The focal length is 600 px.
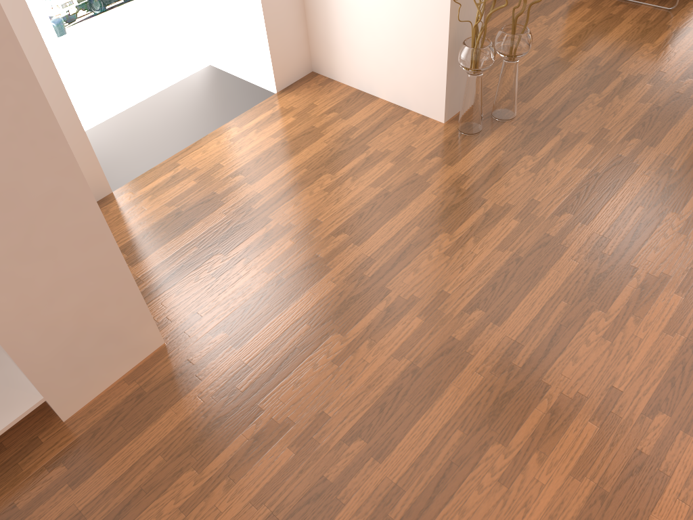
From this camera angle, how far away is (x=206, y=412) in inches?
94.0

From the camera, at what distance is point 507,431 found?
2237 mm

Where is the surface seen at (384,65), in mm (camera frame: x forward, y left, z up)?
(3719, -233, 1206)

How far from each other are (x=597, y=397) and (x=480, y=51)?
1860 mm

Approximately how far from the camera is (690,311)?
2.56 m

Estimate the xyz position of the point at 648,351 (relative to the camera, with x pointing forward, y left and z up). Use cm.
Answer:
(243, -122, -37)

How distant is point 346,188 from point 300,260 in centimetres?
58

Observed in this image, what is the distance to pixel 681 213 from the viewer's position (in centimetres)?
297

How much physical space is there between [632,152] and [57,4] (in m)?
4.40

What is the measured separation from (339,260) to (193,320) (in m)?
0.74

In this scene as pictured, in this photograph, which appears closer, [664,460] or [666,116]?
[664,460]

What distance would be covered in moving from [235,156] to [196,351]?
141 centimetres

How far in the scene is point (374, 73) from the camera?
3.82 metres

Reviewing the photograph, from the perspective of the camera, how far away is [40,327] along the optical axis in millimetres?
2118

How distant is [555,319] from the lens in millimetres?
2576

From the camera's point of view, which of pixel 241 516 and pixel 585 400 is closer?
pixel 241 516

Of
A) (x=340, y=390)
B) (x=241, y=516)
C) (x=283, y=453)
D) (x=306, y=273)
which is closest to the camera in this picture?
(x=241, y=516)

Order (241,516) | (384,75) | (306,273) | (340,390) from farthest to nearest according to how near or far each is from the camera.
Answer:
(384,75) → (306,273) → (340,390) → (241,516)

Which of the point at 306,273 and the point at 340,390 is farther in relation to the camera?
the point at 306,273

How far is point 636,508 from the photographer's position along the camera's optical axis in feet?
6.60

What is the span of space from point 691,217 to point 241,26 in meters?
2.87

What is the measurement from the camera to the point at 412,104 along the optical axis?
148 inches

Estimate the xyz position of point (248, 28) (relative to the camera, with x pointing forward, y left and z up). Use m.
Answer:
(3.85, 0.63, 1.49)
